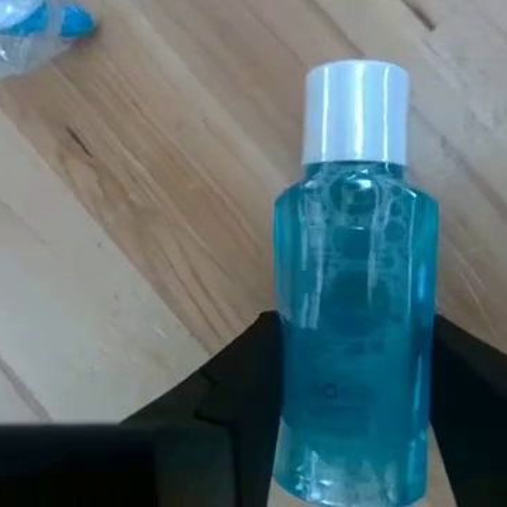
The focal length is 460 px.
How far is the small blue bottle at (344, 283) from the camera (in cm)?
9.2
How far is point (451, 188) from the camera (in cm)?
9.8
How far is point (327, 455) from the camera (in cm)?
8.6
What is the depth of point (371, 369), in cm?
8.5
